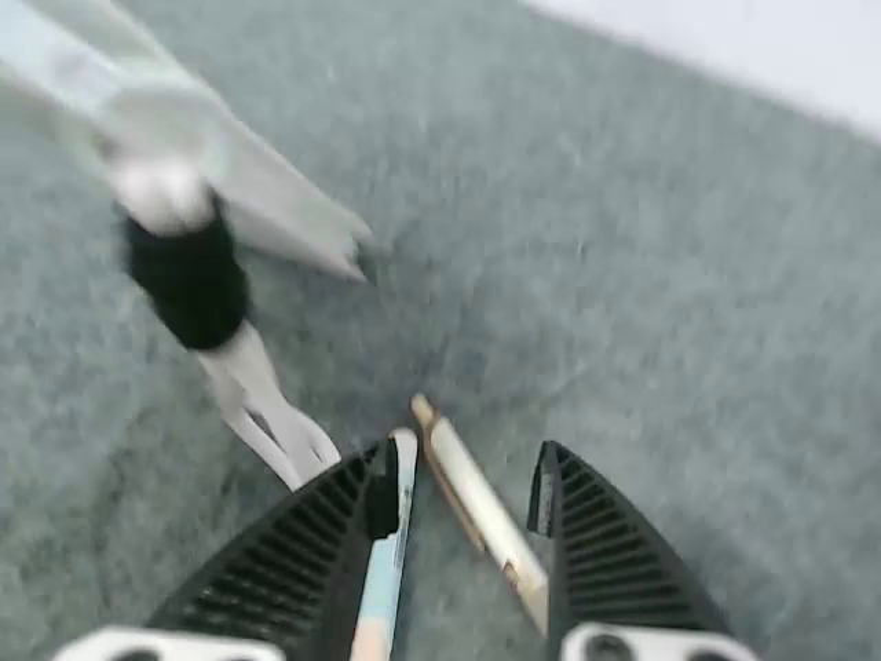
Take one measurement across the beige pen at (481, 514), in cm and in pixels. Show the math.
Actual span ≈ 1.6 cm
Edge pixels: (463, 526), (501, 501)
Apparent span = √((501 - 463)² + (526 - 501)²) = 45 px
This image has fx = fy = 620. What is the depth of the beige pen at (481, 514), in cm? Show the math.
Depth = focal length · actual span / apparent span = 620 · 1.6 / 45 = 22.0 cm
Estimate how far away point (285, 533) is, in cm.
9.5
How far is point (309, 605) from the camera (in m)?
0.084
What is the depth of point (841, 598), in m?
0.214
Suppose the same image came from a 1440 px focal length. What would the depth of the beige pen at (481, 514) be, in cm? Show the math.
Depth = focal length · actual span / apparent span = 1440 · 1.6 / 45 = 51.2 cm
